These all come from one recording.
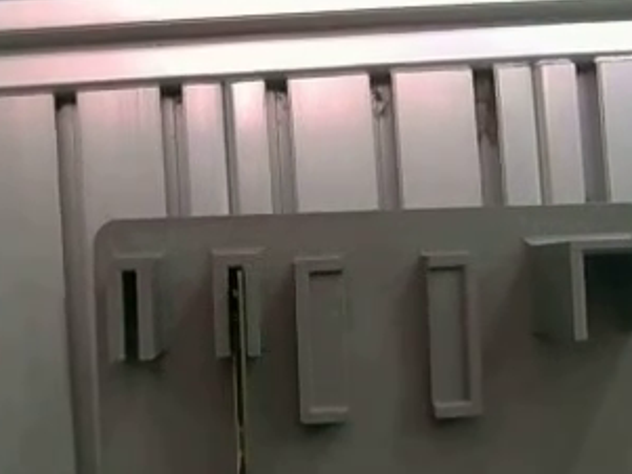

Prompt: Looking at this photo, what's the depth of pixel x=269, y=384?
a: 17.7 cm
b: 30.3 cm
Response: b

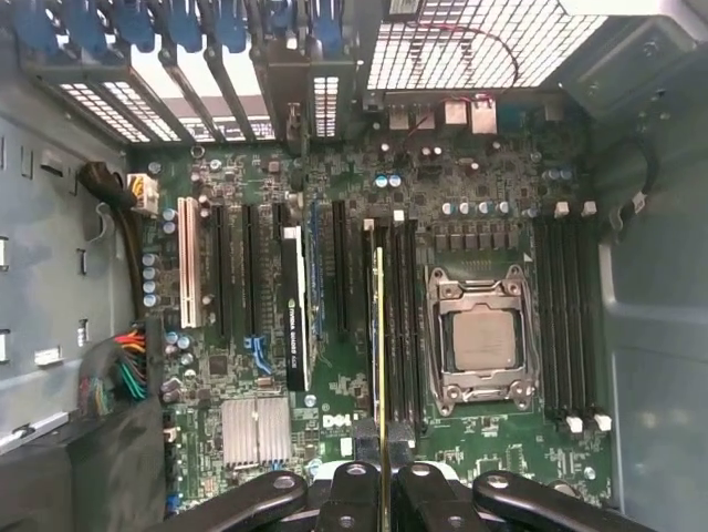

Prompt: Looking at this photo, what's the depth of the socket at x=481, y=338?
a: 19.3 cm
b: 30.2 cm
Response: b

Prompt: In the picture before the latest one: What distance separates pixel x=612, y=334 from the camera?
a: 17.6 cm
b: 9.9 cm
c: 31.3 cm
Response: c

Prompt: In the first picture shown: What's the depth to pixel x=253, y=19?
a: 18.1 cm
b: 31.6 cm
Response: b

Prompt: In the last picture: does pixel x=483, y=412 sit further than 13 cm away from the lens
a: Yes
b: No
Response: a

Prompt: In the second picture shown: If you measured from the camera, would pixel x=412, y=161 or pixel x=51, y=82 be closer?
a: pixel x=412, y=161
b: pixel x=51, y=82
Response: b

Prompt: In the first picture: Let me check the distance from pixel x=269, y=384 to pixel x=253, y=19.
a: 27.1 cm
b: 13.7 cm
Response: b

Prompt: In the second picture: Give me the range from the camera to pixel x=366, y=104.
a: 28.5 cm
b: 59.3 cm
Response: a

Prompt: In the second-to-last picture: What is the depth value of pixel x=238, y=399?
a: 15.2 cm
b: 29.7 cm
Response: b

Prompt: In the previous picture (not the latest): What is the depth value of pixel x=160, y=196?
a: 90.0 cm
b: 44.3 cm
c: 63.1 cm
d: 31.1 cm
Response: d

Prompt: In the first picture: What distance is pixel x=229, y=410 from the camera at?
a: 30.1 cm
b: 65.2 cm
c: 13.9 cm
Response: a

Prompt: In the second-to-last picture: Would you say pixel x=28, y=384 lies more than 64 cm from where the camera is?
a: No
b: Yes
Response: a

